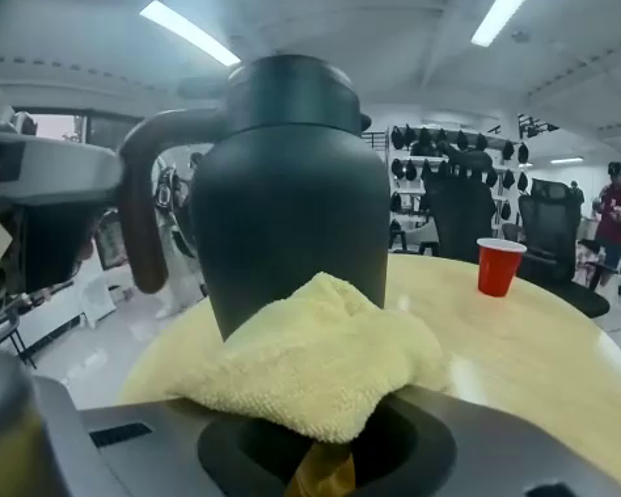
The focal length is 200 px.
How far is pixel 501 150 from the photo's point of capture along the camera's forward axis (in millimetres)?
1957

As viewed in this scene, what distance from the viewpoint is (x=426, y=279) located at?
0.30 m

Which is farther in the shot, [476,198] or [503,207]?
[503,207]

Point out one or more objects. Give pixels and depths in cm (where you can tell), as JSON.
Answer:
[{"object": "yellow cloth", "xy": [307, 357]}, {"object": "red cup", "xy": [498, 264], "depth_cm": 19.1}, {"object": "kettle", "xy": [291, 178]}]

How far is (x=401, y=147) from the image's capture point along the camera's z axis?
223.2 centimetres

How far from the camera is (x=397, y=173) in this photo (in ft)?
7.58

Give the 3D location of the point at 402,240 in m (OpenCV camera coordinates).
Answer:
(0.737, -0.074, 1.493)

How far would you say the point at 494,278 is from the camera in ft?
0.66

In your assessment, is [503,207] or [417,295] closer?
[417,295]

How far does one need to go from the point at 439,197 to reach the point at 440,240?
0.22 meters

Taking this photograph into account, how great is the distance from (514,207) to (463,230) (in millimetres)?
2444

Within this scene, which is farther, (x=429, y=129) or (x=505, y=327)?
(x=429, y=129)

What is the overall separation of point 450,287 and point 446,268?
9.2cm

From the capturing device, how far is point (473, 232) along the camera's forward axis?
0.84 metres

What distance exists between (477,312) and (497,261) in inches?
2.90

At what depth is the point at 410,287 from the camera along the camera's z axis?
0.29 m

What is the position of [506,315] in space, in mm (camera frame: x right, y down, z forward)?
(236, 76, 165)

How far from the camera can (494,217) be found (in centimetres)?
212.0
